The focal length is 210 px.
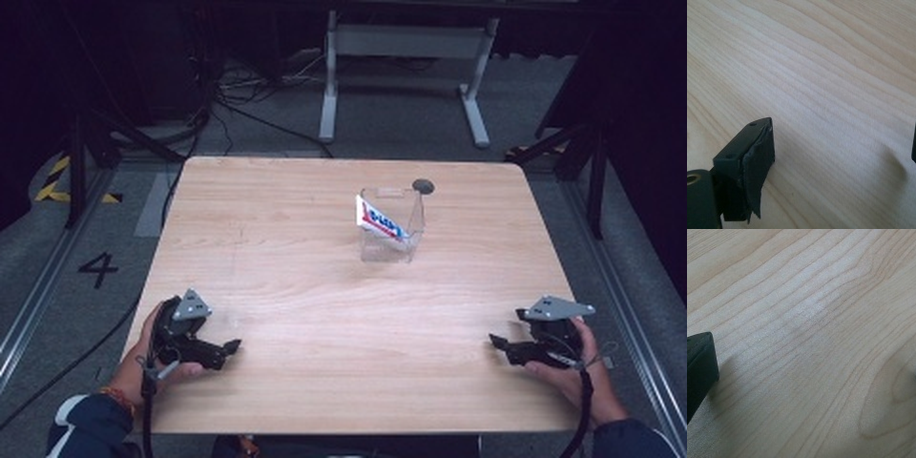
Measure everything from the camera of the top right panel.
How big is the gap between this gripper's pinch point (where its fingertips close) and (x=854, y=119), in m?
0.01

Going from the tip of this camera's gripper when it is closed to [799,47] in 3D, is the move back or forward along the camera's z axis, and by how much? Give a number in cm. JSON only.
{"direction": "forward", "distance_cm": 3.3}

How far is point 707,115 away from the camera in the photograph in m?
0.12

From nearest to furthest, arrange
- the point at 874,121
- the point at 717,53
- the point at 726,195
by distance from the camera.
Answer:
the point at 726,195, the point at 874,121, the point at 717,53

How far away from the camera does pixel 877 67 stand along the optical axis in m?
0.14

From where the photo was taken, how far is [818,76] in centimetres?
13.3

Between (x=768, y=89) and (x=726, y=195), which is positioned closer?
(x=726, y=195)

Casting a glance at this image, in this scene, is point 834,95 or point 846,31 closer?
point 834,95

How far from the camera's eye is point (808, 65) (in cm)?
13.7

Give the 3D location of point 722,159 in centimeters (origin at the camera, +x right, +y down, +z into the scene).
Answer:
(-2.3, 1.3, 6.4)

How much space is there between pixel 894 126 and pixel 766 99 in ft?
0.26

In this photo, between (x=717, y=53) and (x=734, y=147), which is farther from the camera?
(x=717, y=53)

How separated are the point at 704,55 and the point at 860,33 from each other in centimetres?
10.7

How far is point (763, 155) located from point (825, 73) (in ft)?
0.24

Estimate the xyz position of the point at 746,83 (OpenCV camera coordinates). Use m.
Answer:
(-0.033, -0.019, 0.131)

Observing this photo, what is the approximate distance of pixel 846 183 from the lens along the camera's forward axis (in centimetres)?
10.5

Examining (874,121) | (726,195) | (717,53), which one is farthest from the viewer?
(717,53)

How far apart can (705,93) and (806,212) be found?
88 millimetres

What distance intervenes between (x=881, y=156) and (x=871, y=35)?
0.09 metres

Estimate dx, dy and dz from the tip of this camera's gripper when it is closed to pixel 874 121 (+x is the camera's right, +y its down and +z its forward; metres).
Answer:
(0.021, -0.002, 0.009)

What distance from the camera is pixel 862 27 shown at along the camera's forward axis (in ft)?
0.50

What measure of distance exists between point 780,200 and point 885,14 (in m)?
0.15

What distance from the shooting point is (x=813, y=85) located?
0.13 m

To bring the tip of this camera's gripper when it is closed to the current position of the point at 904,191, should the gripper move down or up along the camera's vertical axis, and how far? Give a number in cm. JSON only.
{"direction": "down", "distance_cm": 3.4}

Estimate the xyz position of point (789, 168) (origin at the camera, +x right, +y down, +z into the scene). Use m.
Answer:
(-0.006, 0.028, 0.109)

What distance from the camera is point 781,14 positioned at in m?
0.16

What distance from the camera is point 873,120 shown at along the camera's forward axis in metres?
0.12
